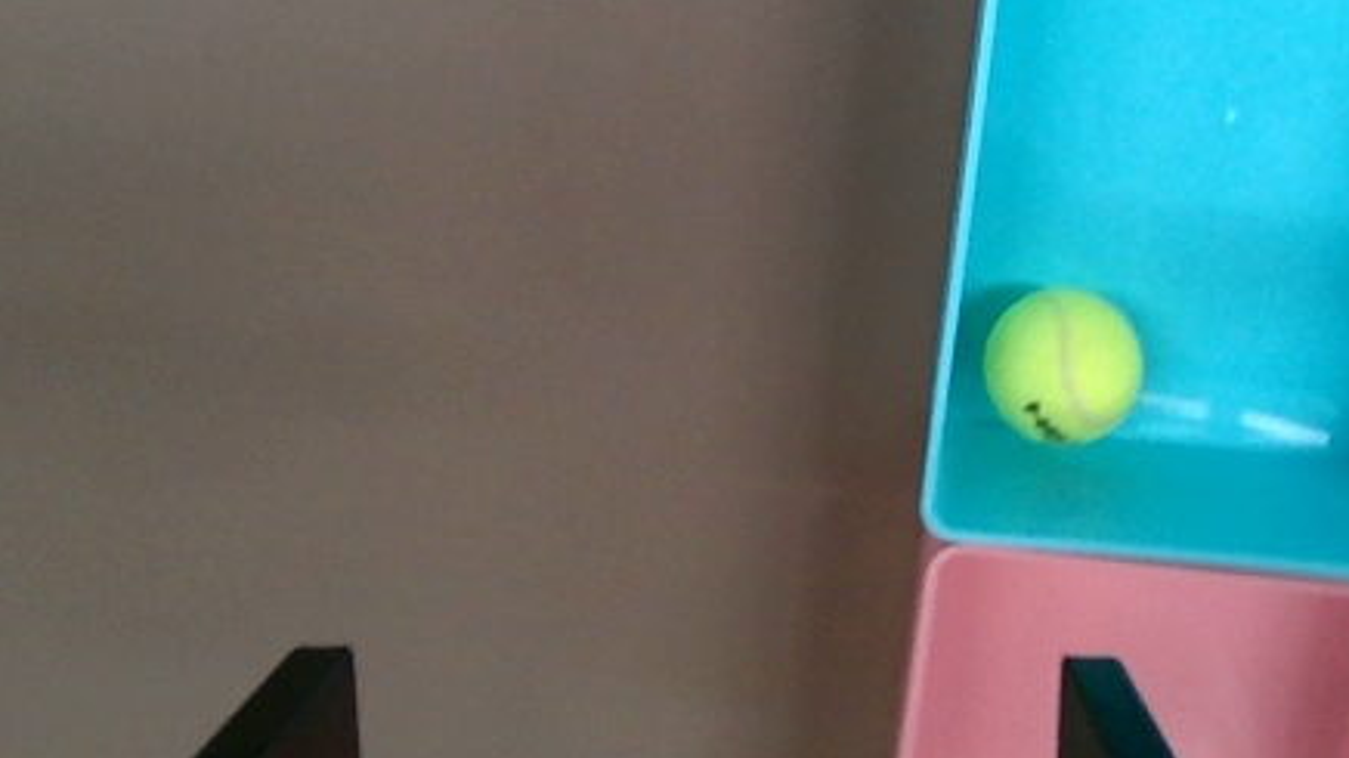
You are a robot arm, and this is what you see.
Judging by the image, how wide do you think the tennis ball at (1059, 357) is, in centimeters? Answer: 6.4
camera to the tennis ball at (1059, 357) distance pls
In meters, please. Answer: 0.484
